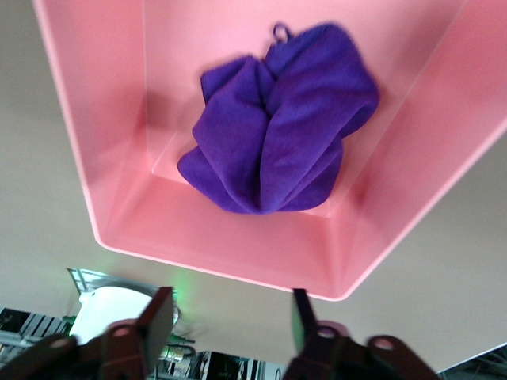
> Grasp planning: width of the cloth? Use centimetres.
13.5
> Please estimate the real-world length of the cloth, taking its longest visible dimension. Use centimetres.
18.9
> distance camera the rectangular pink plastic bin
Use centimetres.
23.3
